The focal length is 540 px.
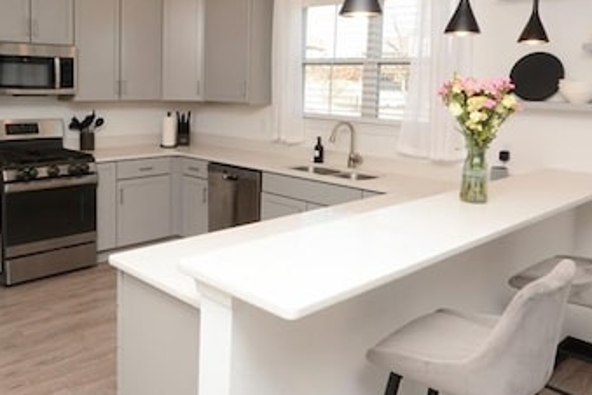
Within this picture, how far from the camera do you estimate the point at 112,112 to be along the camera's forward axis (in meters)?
4.90

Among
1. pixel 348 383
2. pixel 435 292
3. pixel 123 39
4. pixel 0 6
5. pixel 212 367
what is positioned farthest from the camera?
pixel 123 39

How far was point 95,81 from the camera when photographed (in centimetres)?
441

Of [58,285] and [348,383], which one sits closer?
[348,383]

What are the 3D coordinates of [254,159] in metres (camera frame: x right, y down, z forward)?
(-0.36, -0.32, 4.50)

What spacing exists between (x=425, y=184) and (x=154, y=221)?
91.1 inches

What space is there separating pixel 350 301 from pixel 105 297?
8.07ft

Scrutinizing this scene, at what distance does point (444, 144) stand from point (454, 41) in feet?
2.18

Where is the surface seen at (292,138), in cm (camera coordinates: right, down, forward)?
(-5, -50, 463)

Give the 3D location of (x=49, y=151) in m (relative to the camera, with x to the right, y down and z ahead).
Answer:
(-2.02, -0.37, 4.20)

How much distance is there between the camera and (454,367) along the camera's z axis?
163 cm

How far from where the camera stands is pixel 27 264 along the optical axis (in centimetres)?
385

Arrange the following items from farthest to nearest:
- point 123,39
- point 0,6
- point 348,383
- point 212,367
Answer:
point 123,39 > point 0,6 > point 348,383 > point 212,367

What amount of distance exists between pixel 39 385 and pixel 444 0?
327 cm

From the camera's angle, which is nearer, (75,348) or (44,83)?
(75,348)

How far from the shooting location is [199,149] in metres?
5.09

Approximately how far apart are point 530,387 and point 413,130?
2394mm

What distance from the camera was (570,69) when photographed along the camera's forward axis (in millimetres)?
3355

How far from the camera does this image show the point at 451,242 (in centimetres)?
184

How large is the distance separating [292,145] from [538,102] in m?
1.94

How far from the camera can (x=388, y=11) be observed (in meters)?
4.04

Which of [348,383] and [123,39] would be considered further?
[123,39]

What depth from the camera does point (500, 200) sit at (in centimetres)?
259
